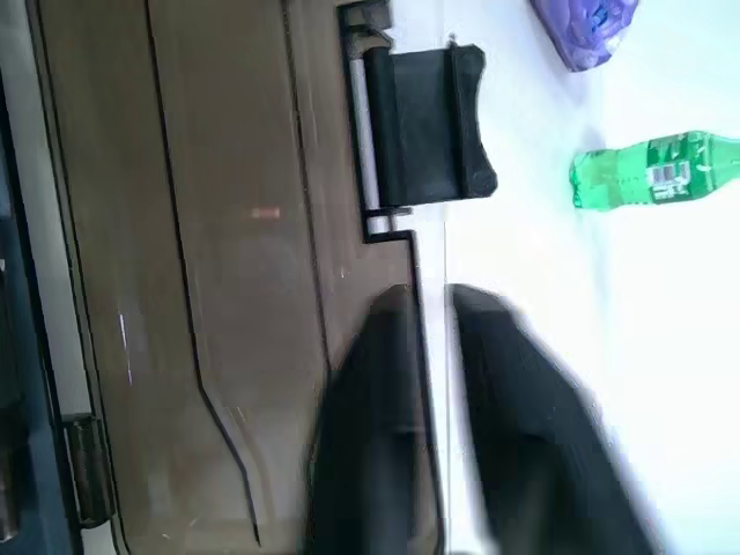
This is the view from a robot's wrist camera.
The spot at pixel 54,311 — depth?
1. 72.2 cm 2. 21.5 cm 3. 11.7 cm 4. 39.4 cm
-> 3
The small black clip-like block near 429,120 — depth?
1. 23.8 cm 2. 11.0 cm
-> 2
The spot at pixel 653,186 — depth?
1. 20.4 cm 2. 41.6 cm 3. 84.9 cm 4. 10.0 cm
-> 2
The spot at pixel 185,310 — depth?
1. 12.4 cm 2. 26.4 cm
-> 1
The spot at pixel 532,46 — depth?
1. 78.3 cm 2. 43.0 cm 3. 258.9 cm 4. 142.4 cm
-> 2
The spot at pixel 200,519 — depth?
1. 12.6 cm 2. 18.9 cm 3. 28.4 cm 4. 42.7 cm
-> 1
